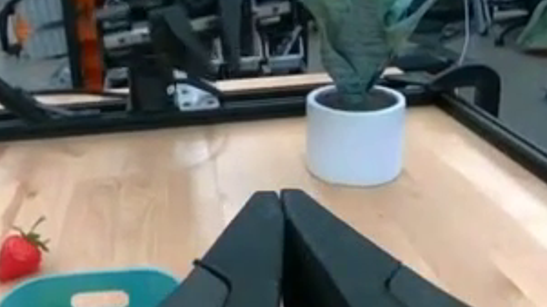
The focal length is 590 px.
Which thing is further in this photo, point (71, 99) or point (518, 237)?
point (71, 99)

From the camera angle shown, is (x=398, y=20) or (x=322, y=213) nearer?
(x=322, y=213)

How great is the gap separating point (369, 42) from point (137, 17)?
20.7 cm

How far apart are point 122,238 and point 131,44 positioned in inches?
6.57

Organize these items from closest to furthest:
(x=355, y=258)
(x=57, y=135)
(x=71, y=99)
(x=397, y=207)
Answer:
(x=355, y=258) → (x=397, y=207) → (x=57, y=135) → (x=71, y=99)

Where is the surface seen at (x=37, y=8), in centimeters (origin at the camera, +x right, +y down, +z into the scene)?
(-101.3, -62.2, 240.4)

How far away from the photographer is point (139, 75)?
691mm

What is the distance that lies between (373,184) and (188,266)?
0.681 ft

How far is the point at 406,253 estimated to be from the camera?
46.6 cm

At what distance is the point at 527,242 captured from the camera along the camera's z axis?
479 millimetres

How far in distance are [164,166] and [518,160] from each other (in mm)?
356

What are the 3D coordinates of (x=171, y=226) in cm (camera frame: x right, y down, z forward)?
(-8.7, 6.1, 50.1)

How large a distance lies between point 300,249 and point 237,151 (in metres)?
0.563

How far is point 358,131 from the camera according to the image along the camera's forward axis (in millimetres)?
548

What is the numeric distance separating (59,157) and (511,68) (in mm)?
3218

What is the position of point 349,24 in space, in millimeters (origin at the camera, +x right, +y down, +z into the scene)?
(66, -114, 522)

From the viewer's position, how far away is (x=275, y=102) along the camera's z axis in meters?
0.738

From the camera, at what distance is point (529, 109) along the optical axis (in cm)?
279.9

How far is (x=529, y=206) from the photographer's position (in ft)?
1.738

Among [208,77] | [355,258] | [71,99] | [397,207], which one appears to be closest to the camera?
[355,258]

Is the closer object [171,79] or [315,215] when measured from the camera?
[315,215]

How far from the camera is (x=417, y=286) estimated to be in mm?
71

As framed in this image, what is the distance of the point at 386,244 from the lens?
47.6 centimetres
